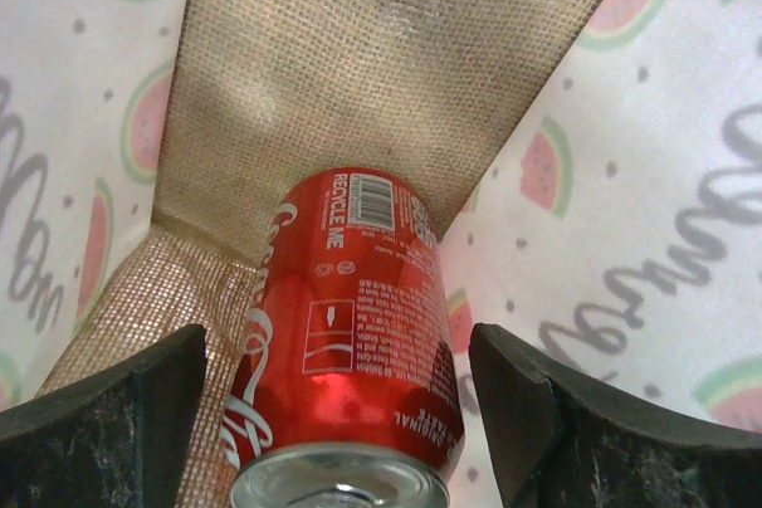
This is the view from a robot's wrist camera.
How far from the camera would you say the red cola can at 341,431 is?
1. 6 centimetres 2. 11 centimetres 3. 3 centimetres
2

